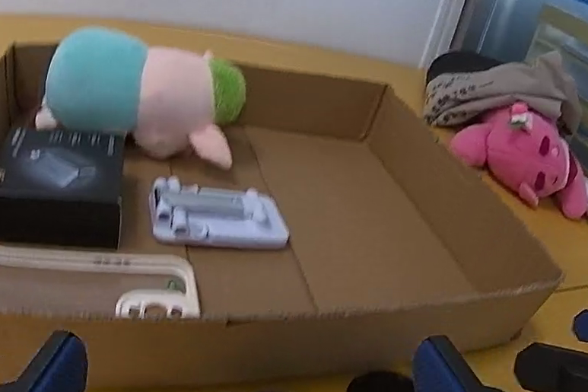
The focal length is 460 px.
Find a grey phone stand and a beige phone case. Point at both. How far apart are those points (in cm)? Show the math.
Grey phone stand: at (220, 212), depth: about 36.2 cm
Beige phone case: at (87, 281), depth: about 29.2 cm
Offset in the image plane: about 9.6 cm
Depth offset = 36.2 - 29.2 = 7.0 cm
Distance = sqrt(offset in the image plane^2 + depth offset^2) = sqrt(9.6^2 + 7.0^2) = 11.9 cm
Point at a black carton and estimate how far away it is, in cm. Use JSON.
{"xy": [57, 186], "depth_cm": 29.4}
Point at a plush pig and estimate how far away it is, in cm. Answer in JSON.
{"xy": [133, 102], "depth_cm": 38.9}
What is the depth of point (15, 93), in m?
0.434
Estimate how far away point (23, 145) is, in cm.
32.5
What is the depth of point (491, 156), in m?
0.601
